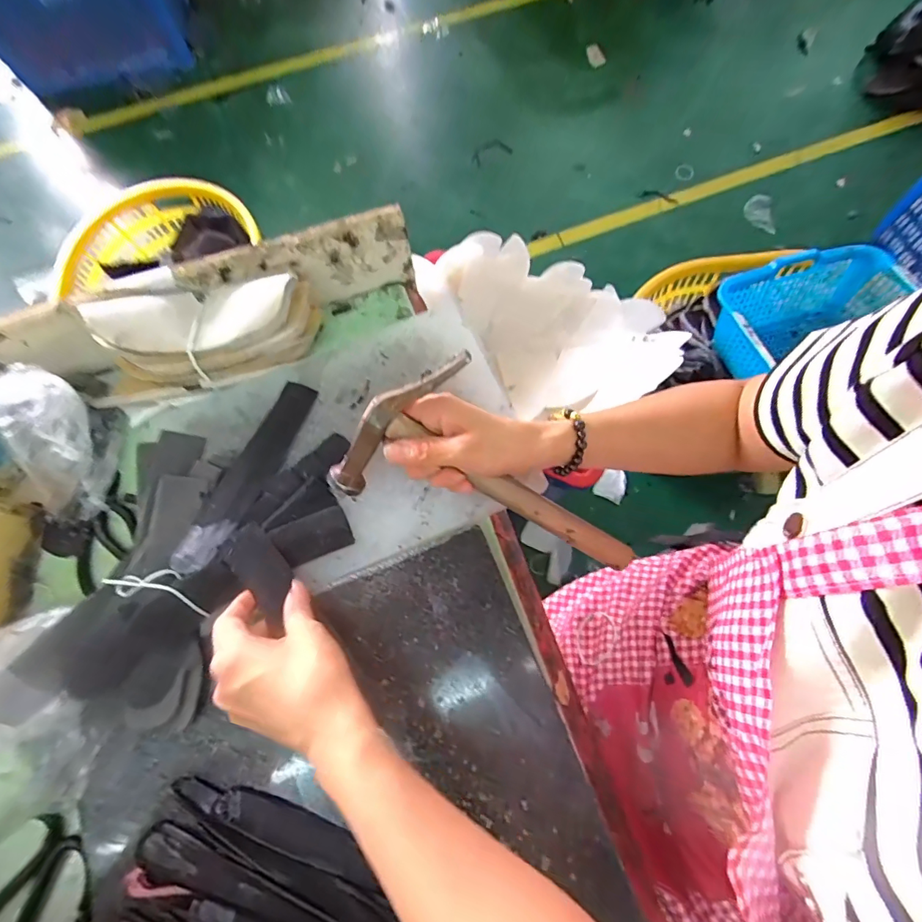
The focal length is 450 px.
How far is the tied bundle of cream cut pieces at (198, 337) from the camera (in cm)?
39.1
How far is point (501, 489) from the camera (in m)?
0.340
